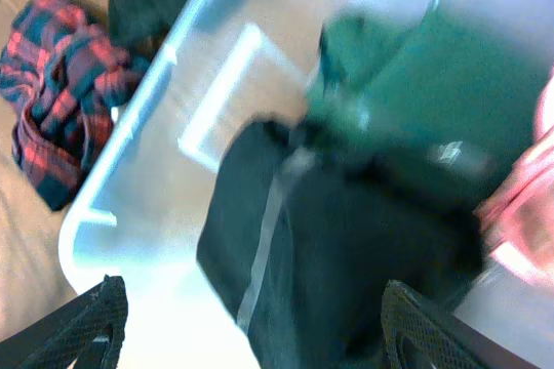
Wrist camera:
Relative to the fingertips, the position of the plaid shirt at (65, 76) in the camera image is higher.
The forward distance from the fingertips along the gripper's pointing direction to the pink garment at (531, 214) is 0.071 metres.
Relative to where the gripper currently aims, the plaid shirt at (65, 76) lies 0.205 metres to the left and 0.028 metres up.
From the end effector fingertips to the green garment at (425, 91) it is 0.160 metres.
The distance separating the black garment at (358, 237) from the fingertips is 0.068 metres.
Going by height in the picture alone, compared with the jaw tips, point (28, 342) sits lower.
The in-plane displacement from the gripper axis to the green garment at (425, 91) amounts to 0.096 metres to the right and 0.040 metres up.
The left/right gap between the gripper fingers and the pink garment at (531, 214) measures 0.137 metres to the right.
